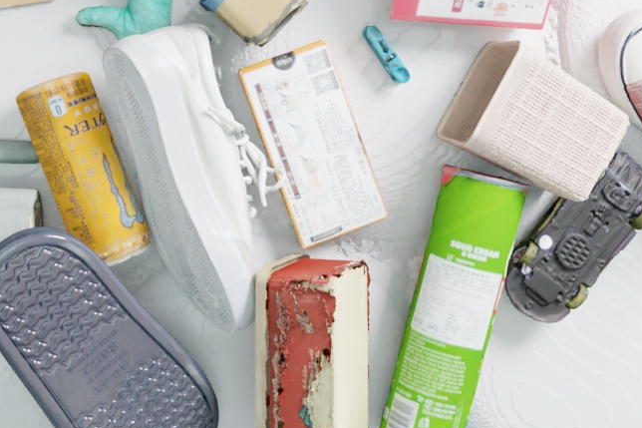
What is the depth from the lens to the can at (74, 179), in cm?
69.9
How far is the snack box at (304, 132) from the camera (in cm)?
73.3
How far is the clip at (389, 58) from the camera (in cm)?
73.9
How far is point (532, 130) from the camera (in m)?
0.677
